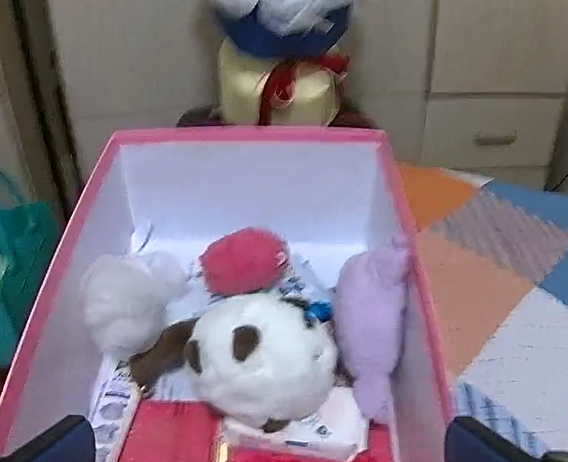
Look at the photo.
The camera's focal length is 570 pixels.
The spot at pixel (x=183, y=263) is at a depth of 46.9 centimetres.
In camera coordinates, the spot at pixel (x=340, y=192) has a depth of 45.5 centimetres.
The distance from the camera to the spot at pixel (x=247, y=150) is 43.5 centimetres.
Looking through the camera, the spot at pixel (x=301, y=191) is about 45.6 centimetres away.
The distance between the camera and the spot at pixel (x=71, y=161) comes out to 119.3 centimetres.
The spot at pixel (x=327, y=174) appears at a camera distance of 44.5 centimetres.
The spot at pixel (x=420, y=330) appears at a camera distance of 29.2 centimetres.
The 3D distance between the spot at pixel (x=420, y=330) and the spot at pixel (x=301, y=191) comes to 19.2 centimetres.
